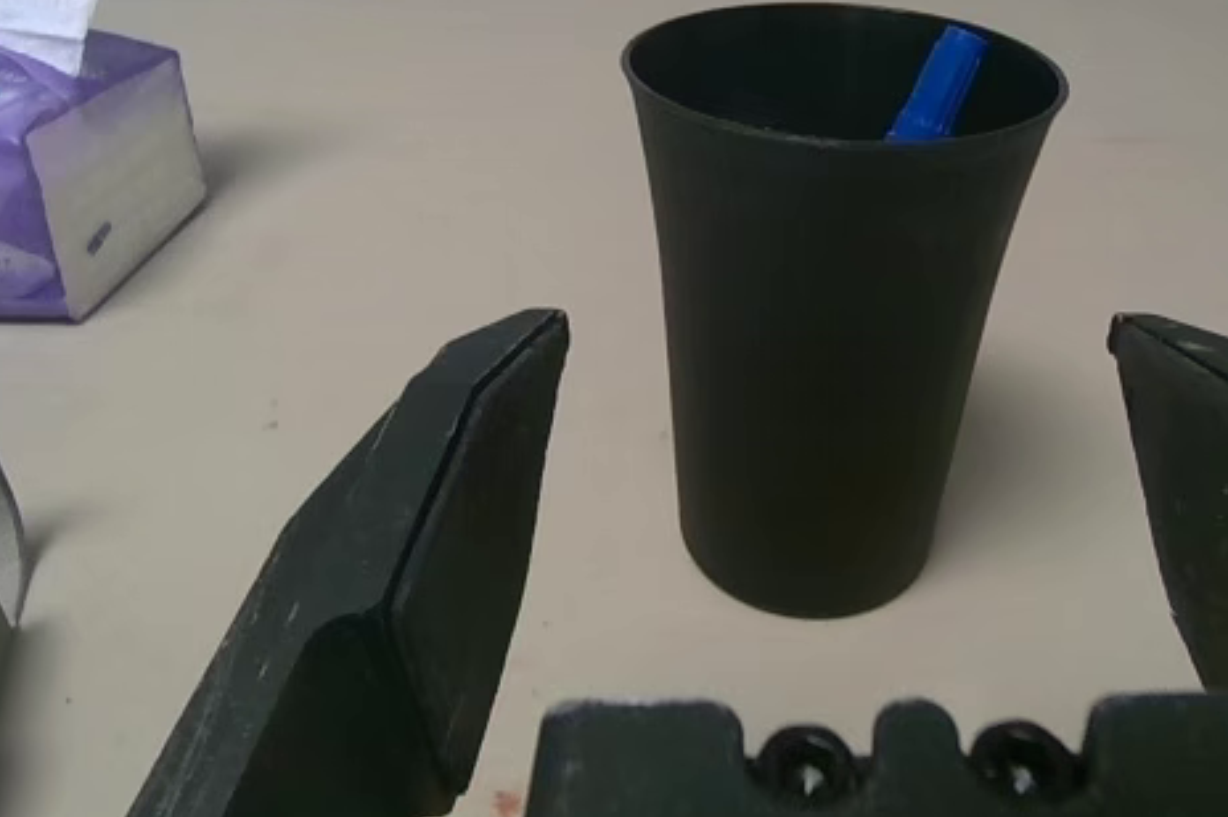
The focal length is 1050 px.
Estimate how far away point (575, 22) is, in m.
0.616
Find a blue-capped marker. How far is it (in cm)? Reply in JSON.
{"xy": [930, 115], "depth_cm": 21.2}
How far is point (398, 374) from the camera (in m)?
0.300
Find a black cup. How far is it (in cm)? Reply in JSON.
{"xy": [829, 249], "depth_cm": 17.3}
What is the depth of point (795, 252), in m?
0.174
